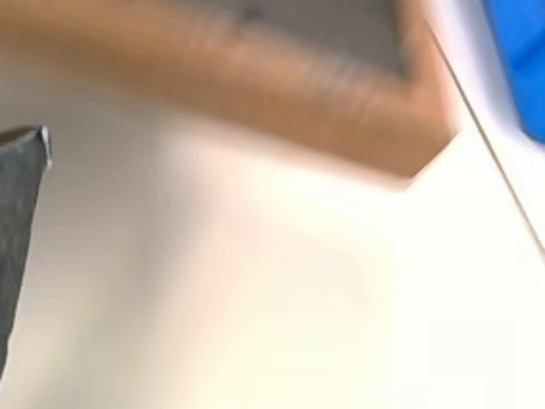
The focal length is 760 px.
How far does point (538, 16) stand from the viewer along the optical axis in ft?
1.221

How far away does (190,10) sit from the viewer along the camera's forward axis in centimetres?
14.1

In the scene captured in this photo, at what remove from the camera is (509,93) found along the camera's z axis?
38.6 centimetres

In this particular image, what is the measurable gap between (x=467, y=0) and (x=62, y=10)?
0.352 metres

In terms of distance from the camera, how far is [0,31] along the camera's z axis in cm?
12.8

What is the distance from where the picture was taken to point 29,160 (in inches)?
3.68

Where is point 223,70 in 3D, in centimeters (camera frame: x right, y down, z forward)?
(-0.9, -2.5, 14.1)

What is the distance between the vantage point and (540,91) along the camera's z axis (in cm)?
35.9

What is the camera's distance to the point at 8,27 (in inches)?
5.02

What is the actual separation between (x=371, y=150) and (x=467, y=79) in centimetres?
23.4

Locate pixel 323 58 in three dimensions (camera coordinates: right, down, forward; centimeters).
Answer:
(1.0, -3.0, 15.3)

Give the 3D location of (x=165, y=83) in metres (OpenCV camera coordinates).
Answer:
(-0.020, -0.023, 0.139)

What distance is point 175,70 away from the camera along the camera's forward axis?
0.453 feet

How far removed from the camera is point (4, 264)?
85 millimetres
